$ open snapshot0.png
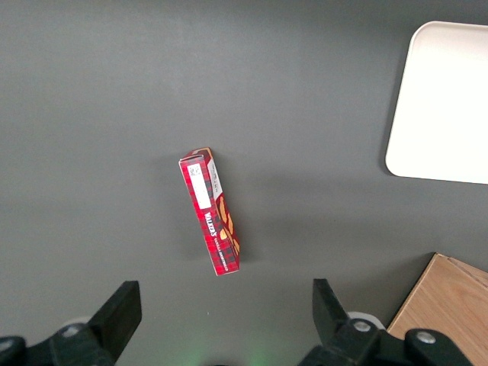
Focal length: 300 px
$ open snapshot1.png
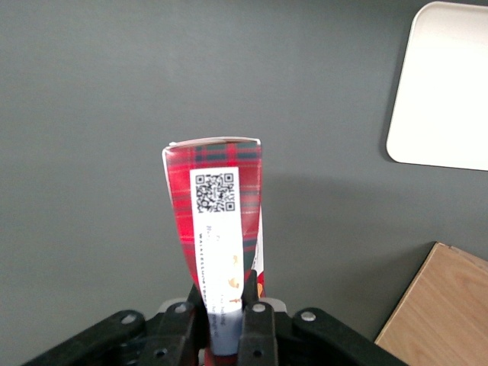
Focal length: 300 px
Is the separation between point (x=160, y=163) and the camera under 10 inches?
No.

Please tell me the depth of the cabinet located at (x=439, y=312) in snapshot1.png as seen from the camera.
Roughly 21.3 inches.

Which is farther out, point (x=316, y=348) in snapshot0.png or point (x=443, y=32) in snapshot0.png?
Point (x=443, y=32) in snapshot0.png.

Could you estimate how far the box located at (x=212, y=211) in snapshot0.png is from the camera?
Roughly 19.1 inches.

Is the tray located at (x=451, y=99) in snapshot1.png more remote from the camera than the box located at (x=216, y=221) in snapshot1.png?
Yes.

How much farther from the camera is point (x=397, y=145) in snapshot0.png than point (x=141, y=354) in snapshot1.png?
18.2 inches.

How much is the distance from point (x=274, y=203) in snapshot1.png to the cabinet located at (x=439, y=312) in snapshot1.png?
Roughly 14.3 inches.

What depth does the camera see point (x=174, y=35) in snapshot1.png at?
Roughly 19.3 inches.

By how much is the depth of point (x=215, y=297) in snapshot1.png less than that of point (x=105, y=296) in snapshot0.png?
20.6 inches.

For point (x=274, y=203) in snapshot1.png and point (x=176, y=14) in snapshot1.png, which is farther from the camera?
Point (x=274, y=203) in snapshot1.png.

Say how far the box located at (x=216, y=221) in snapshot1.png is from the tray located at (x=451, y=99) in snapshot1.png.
Roughly 22.8 inches.

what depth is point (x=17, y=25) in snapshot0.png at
Roughly 19.5 inches.

